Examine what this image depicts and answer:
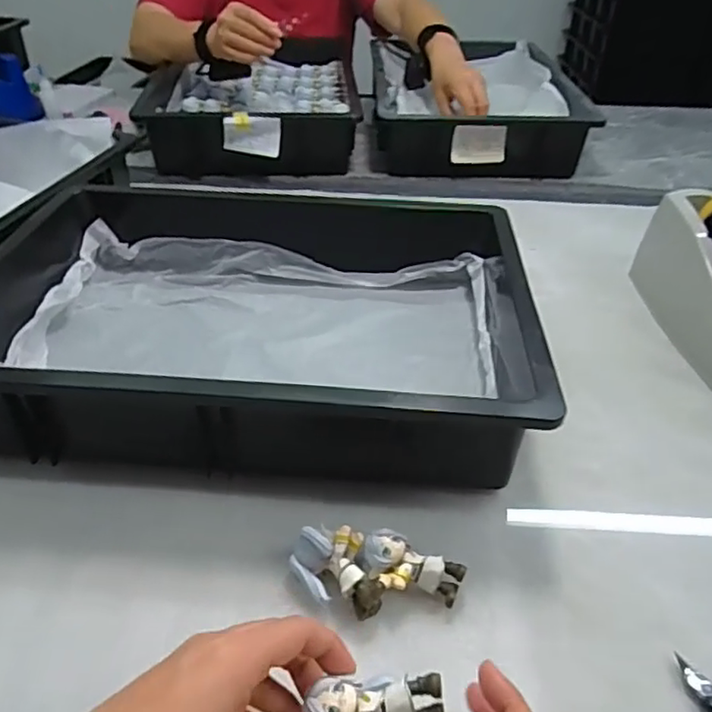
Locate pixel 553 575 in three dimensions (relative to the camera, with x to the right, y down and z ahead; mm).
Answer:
(127, 141, 390)

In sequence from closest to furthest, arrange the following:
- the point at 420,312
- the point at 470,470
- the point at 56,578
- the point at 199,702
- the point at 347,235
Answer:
the point at 199,702
the point at 56,578
the point at 470,470
the point at 420,312
the point at 347,235

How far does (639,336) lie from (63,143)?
2.274 feet

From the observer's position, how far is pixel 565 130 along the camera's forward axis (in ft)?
2.79

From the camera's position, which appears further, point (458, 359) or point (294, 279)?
point (294, 279)

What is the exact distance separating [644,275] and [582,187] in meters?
0.27

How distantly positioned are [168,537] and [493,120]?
683 millimetres

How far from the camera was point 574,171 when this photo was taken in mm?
906

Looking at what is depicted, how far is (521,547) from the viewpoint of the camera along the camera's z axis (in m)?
0.40

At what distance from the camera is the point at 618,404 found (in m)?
0.52

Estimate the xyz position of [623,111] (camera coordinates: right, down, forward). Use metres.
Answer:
(0.487, -0.444, 1.108)

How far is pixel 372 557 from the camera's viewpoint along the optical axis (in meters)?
0.37

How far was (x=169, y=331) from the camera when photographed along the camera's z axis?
573mm

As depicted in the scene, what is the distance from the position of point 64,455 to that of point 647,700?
1.320ft

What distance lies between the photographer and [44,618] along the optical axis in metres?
0.36

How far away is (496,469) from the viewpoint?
429 millimetres

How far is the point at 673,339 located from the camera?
23.54 inches

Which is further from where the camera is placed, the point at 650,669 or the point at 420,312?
the point at 420,312

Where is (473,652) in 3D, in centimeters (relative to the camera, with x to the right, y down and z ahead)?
(6.8, 17.1, 34.9)

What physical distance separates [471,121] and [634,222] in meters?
0.25

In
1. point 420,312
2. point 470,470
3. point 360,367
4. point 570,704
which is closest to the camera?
point 570,704

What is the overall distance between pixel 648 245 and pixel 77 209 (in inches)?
23.46
